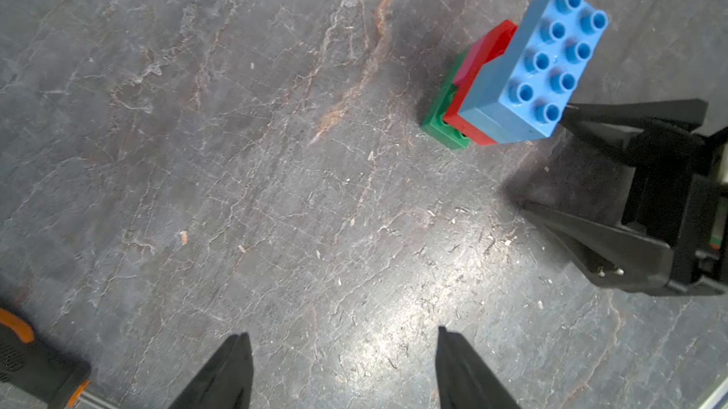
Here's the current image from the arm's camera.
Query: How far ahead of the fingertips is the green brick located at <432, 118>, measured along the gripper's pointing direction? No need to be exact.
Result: About 6 inches
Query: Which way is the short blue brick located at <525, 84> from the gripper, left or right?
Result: Right
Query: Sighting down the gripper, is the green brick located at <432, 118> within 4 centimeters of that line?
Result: No
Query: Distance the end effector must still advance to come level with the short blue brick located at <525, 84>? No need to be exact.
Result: About 3 inches
